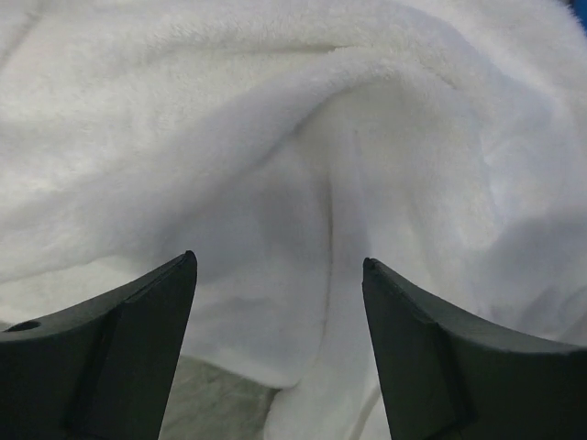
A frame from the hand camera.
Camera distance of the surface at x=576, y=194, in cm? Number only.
26.5
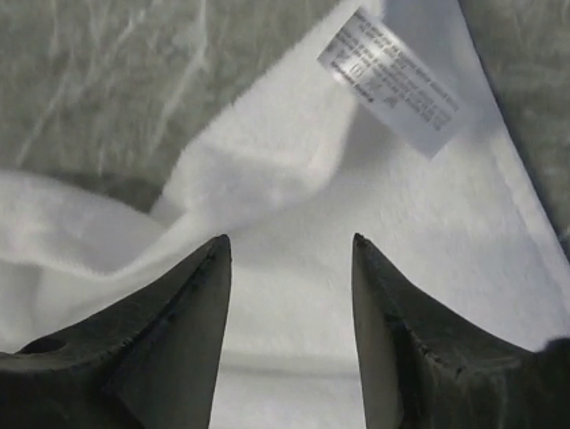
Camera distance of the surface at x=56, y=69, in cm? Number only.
34.8
